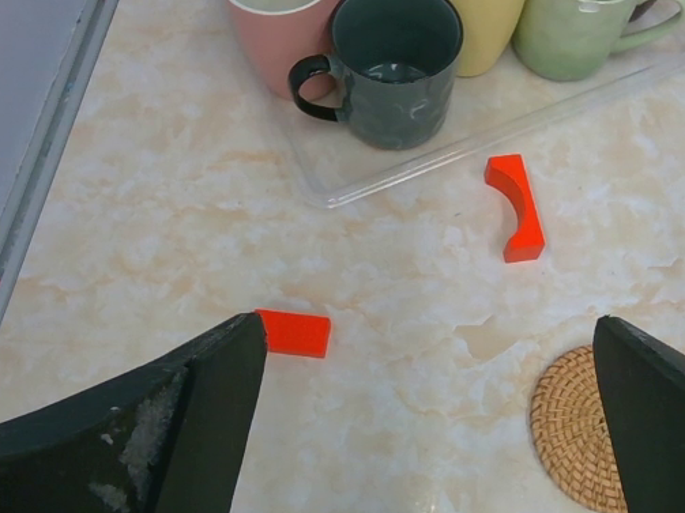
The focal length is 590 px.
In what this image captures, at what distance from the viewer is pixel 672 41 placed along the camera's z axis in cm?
48.4

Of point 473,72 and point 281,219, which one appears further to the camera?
point 473,72

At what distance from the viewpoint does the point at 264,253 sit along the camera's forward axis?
431mm

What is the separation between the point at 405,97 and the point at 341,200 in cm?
9.3

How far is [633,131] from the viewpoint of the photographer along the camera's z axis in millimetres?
450

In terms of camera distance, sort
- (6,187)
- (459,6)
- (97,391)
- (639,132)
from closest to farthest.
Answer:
1. (97,391)
2. (459,6)
3. (639,132)
4. (6,187)

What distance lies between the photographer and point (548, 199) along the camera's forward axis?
16.93 inches

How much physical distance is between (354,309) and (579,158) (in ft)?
0.701

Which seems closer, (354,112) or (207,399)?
(207,399)

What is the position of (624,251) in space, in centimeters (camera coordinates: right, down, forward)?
(20.7, -0.4, 40.8)

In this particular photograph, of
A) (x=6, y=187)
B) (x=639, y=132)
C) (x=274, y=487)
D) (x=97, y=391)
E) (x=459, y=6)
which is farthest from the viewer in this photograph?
(x=6, y=187)

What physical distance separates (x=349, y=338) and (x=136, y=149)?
0.225 metres

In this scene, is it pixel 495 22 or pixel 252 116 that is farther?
pixel 252 116

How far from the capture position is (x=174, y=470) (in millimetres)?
103

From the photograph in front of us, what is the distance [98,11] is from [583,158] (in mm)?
439

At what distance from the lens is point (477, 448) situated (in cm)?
36.3

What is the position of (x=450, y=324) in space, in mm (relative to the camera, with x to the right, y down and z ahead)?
(74, 47, 397)

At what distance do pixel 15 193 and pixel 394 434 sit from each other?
14.28 inches

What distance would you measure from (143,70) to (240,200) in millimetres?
154

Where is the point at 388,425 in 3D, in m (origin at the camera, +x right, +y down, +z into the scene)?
(0.030, 0.108, 0.374)

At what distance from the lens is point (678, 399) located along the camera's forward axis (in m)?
0.091

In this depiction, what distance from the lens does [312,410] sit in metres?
0.383

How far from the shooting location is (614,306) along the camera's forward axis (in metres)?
0.391
